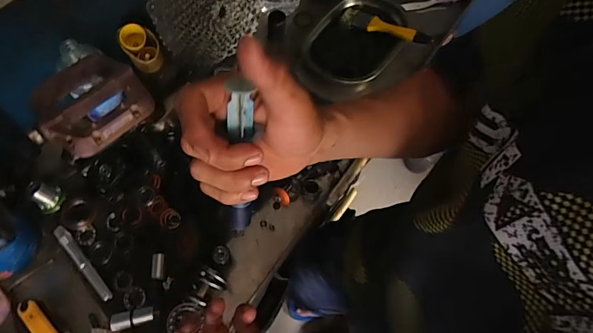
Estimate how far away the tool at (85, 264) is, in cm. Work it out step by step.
Edge pixels: (56, 227), (110, 300)
True size parallel to the image plane ~ 12.8 cm
Size in the image = sqrt((110 - 56)**2 + (300 - 227)**2) = 91 px
Focal length ~ 380 px
Distance from the camera = focal length * true size / size in the image = 380 * 12.8 / 91 = 53.5 cm
